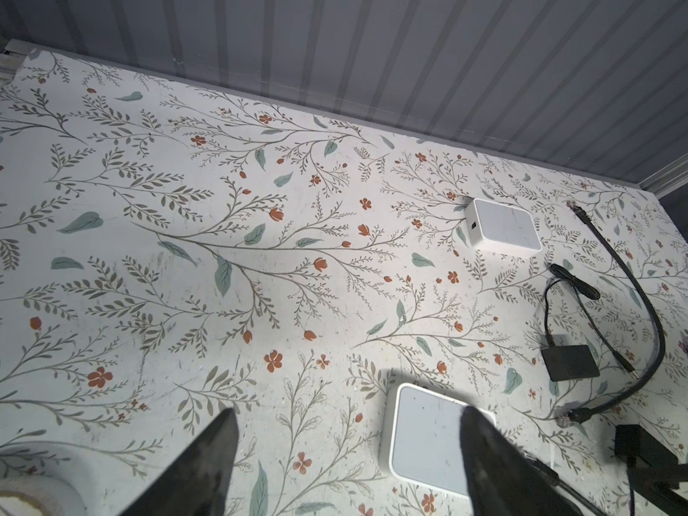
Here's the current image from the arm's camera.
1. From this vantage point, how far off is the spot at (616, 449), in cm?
31.4
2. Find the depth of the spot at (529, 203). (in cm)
48.7
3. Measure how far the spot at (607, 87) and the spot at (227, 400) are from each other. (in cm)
68.4
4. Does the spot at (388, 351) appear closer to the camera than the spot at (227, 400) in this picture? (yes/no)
no
